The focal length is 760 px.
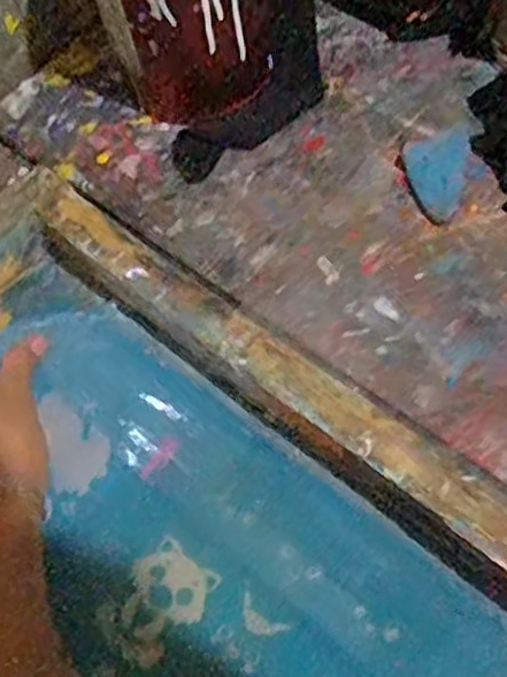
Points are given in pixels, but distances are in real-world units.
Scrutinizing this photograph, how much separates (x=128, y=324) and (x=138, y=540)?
0.137m

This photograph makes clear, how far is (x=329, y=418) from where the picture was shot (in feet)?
1.263

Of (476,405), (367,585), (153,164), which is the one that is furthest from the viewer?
(153,164)

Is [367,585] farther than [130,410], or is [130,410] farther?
[130,410]

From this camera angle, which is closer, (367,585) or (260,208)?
(367,585)

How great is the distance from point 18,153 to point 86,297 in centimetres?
14.6

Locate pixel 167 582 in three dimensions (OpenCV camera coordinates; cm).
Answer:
(-4.5, 12.7, 38.7)

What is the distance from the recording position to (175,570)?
1.281 feet

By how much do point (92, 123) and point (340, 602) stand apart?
1.231 feet

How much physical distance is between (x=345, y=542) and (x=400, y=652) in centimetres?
6.2

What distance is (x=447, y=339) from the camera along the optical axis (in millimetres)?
444

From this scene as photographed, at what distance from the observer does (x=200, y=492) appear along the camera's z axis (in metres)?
0.410

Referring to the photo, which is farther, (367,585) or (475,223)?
(475,223)

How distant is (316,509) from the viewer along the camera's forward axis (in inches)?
15.69

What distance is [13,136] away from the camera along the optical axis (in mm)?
564

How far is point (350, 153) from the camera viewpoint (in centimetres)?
52.6

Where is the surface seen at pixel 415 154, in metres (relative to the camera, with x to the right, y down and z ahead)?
(0.108, -0.120, 0.510)

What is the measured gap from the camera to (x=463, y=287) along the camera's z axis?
46.0 cm

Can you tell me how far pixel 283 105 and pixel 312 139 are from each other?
0.036 meters

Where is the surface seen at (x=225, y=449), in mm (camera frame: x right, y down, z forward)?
(-15, 63, 421)

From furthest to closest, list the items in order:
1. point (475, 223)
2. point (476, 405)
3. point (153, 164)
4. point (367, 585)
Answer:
point (153, 164)
point (475, 223)
point (476, 405)
point (367, 585)

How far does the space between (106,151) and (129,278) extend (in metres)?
0.142

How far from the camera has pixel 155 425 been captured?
0.433 meters
